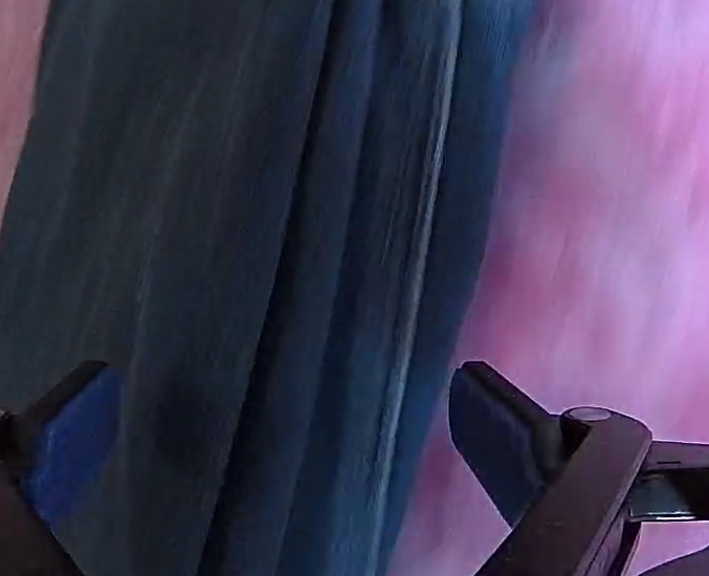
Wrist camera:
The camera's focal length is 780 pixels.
(1) What's nearer the camera in this picture, point (x=607, y=424) or point (x=468, y=91)?
Solution: point (x=607, y=424)
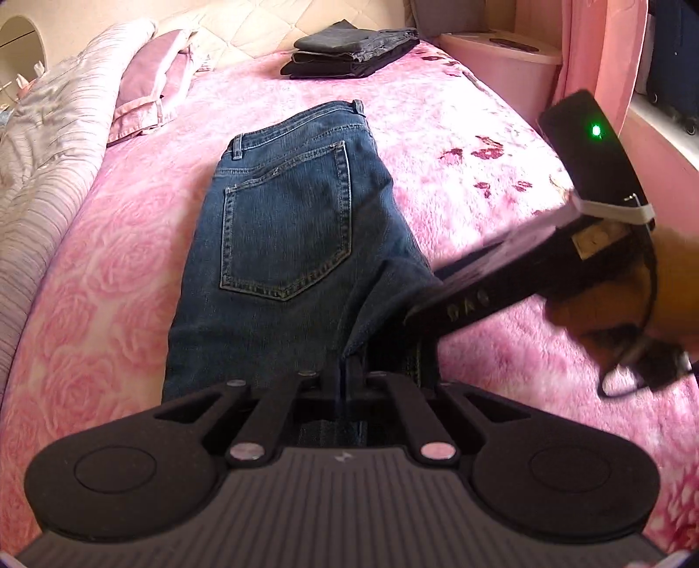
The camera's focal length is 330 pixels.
(2) What's nearer the camera in this picture, point (x=143, y=81) or point (x=498, y=221)?
Solution: point (x=498, y=221)
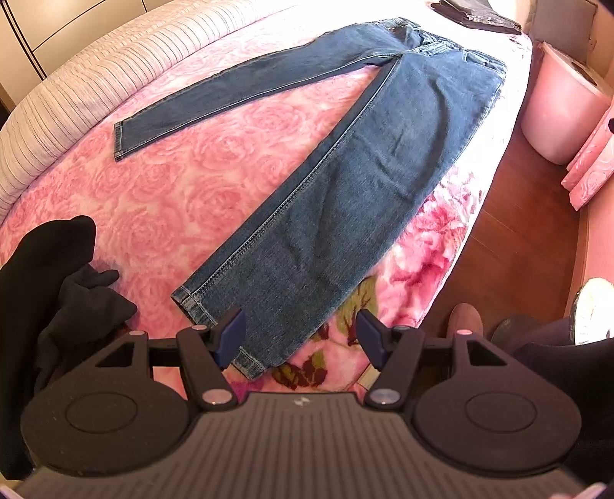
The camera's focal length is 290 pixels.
(3) What's nearer the camera in this picture, point (x=389, y=22) or point (x=387, y=223)?
Solution: point (x=387, y=223)
